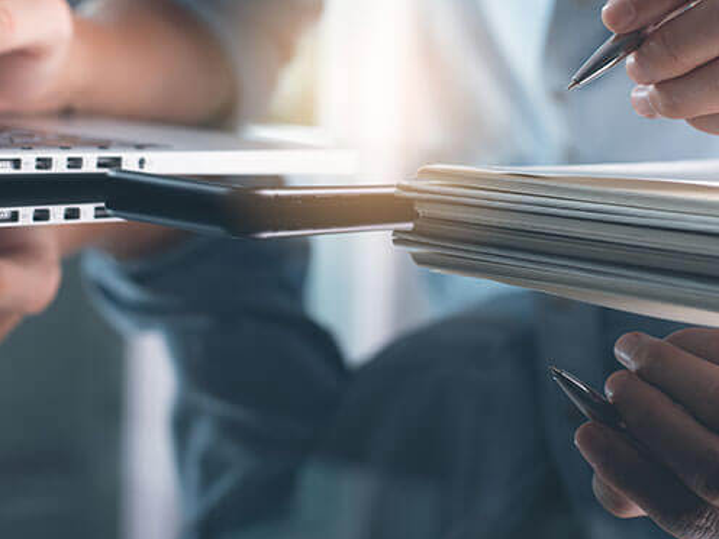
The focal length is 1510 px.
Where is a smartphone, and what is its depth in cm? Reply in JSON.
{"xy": [254, 206], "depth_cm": 58.1}
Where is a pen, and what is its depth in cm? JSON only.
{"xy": [638, 38], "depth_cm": 54.4}
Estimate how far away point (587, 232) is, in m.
0.519
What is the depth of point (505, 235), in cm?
55.0
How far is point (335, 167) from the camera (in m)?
0.694
